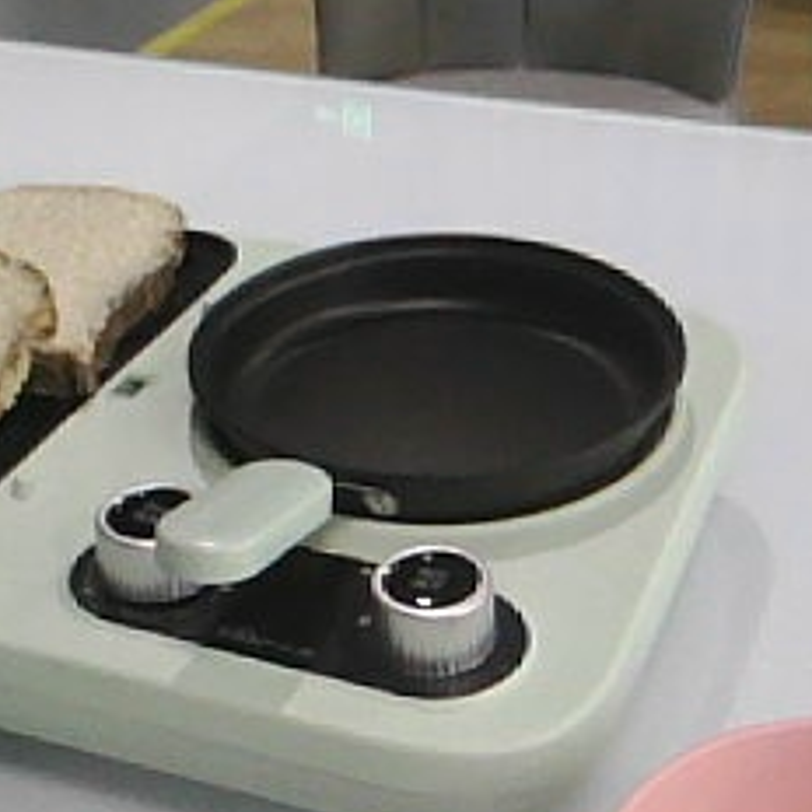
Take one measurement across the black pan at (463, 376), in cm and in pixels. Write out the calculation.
Real size ≈ 15.6 cm
Edge pixels: (190, 378), (680, 378)
Size in the image = 680 - 190 = 490 px
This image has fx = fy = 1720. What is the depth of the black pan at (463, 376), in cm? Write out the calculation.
Distance from the camera = focal length × real size / size in the image = 1720 × 15.6 / 490 = 54.8 cm
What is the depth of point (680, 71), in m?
1.796
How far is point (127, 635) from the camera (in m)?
0.467
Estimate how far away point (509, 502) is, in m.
0.503
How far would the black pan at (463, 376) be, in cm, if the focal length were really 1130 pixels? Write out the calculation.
Distance from the camera = focal length × real size / size in the image = 1130 × 15.6 / 490 = 36.0 cm
